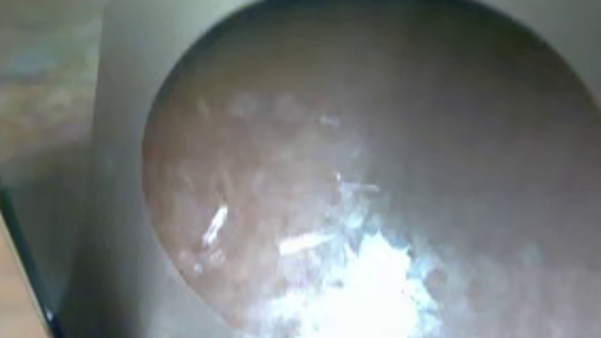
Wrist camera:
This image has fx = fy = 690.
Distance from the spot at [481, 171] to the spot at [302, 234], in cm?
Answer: Roughly 2.1 cm.
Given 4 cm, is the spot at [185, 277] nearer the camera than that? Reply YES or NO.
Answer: NO.
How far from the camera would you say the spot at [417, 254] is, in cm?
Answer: Roughly 7.6 cm.
